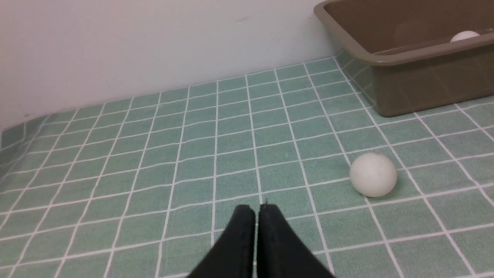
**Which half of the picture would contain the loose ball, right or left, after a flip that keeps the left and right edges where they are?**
Right

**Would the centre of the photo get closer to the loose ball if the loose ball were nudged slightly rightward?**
No

